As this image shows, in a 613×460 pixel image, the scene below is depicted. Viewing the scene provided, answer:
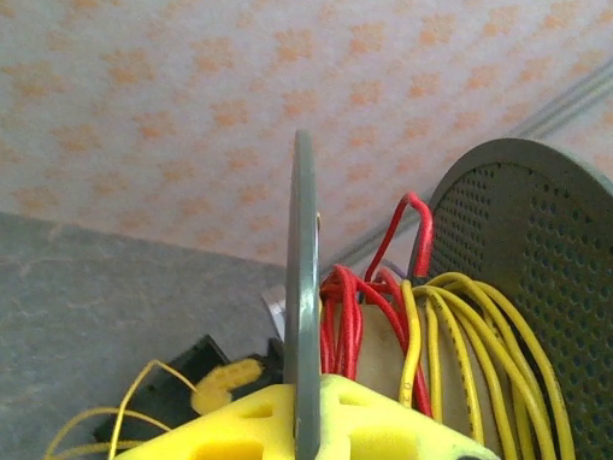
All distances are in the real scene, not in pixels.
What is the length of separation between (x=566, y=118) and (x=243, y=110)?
1.854ft

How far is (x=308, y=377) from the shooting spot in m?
0.069

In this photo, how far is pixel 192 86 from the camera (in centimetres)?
56.0

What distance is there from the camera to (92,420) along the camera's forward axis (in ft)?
1.857

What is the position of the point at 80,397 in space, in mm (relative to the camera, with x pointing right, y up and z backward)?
(-274, -203, -570)

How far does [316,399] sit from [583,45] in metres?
0.821

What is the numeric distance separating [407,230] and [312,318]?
93.2 centimetres

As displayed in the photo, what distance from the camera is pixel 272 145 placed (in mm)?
693

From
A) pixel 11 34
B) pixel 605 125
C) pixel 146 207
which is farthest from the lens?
pixel 605 125

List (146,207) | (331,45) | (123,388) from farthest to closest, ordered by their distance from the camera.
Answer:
(146,207) → (123,388) → (331,45)

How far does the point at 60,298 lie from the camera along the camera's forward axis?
0.621 meters

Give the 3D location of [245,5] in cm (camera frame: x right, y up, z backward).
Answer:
(-6.4, 23.4, -49.1)

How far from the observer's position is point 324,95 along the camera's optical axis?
0.639 meters

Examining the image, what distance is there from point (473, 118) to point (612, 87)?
0.231 m

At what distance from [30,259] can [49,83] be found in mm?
246

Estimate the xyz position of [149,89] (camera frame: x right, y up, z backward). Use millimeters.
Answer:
(-181, 162, -545)

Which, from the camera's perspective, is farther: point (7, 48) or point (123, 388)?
point (123, 388)

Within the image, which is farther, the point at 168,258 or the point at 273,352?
the point at 168,258

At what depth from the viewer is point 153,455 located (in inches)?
2.54

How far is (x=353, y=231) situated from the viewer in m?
1.002

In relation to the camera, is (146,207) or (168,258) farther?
(168,258)

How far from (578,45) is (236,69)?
520mm

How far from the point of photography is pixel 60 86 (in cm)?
50.7
